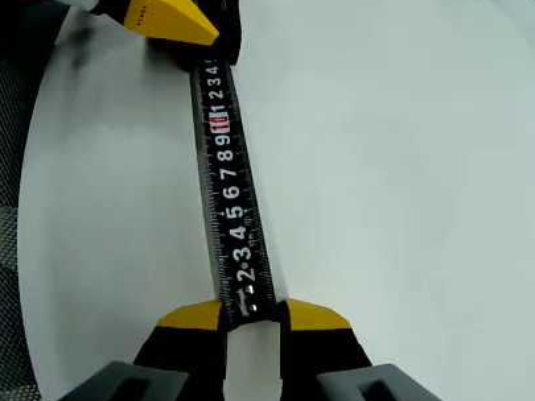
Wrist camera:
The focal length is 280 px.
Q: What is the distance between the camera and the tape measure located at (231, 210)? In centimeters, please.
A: 12.1
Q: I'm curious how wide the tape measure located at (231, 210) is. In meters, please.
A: 0.023
